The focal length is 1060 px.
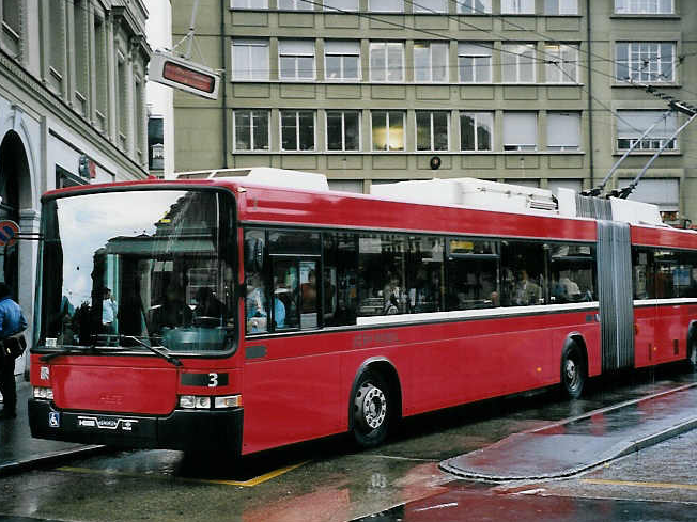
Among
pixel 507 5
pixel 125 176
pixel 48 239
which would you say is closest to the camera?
pixel 48 239

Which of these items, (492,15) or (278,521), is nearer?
(278,521)

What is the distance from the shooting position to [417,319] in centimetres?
1203

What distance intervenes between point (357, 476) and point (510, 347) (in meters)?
4.76

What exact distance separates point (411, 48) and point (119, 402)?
21.3 m

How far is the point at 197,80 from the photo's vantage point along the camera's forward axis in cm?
1677

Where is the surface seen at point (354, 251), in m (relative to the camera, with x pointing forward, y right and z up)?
(11.05, 0.06, 0.10)

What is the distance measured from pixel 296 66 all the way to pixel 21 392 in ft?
56.3

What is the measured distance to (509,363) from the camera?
13.9 meters

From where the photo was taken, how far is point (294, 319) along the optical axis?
10.1 m

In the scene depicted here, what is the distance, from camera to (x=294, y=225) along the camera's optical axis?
33.5ft

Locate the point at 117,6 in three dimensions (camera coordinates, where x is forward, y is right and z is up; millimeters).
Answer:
(26844, -5845, 6429)

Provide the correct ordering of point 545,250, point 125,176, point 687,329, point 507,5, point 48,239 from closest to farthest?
1. point 48,239
2. point 545,250
3. point 687,329
4. point 507,5
5. point 125,176

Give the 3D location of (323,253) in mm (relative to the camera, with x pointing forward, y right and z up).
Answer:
(10621, -251, 75)

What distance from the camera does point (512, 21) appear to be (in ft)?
83.9

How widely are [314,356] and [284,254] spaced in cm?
107

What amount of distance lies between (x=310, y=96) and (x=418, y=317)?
23.2 metres

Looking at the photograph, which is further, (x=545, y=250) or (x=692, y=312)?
(x=692, y=312)

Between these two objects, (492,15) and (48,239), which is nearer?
(48,239)

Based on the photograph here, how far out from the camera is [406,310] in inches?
466

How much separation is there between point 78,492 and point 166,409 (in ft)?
3.47

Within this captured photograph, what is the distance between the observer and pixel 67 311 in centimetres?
986

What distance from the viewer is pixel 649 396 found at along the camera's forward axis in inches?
613
